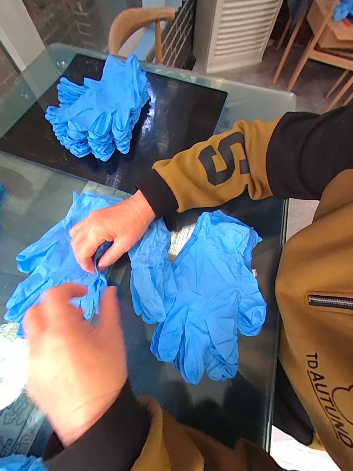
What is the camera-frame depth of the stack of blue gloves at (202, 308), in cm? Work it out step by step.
Edges: (237, 219), (193, 384)
Physical size across the view ~ 24.8 cm
Size in the image = sqrt((237 - 193)**2 + (384 - 219)**2) = 171 px
Focal length ~ 180 px
Depth = focal length * physical size / size in the image = 180 * 24.8 / 171 = 26.1 cm
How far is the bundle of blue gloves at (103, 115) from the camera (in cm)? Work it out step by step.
Edges: (109, 54), (109, 159)
Physical size across the view ~ 22.3 cm
Size in the image = 159 - 54 = 105 px
Depth = focal length * physical size / size in the image = 180 * 22.3 / 105 = 38.2 cm
